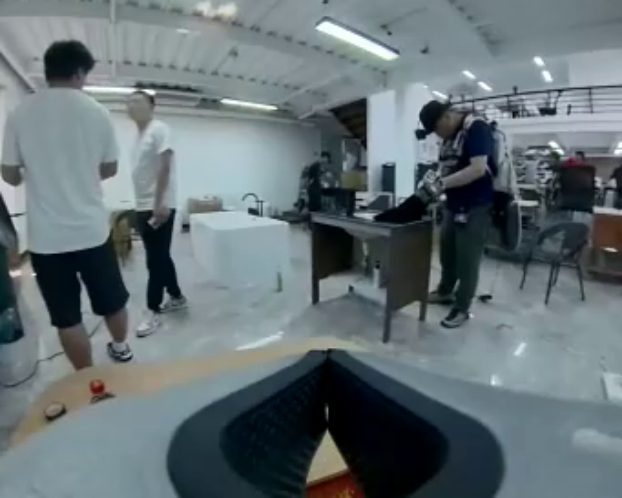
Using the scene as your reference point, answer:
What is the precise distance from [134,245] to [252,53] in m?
3.47

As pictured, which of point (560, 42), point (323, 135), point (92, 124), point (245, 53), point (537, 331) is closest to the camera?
point (92, 124)

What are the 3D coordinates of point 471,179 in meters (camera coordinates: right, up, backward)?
(0.962, 0.404, -1.461)

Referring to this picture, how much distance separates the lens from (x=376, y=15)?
2.39 metres

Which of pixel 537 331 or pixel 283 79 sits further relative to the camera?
pixel 283 79

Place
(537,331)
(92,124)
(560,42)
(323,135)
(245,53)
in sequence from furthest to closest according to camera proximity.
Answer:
(323,135) → (245,53) → (560,42) → (537,331) → (92,124)

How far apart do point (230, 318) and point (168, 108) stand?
4613 mm

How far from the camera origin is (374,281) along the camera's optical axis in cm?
202.0

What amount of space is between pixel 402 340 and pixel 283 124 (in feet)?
16.62

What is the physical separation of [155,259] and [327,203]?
135.32 inches

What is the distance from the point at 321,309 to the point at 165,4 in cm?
344.4

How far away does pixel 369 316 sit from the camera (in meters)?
2.06

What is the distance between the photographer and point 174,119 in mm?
4724

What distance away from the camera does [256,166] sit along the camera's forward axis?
5508mm

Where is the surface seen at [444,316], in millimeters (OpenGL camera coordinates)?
(1004, -532, -1956)

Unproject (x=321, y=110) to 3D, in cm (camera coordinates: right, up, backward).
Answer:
(19.7, 278.9, -511.5)

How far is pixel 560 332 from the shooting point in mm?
1503

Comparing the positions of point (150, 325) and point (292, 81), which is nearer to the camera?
point (150, 325)

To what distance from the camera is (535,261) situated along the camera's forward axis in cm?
302.4

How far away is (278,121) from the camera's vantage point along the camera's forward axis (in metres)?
5.37

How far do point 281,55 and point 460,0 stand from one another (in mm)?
2620

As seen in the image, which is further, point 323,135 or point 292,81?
point 323,135

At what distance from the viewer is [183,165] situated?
496.2cm
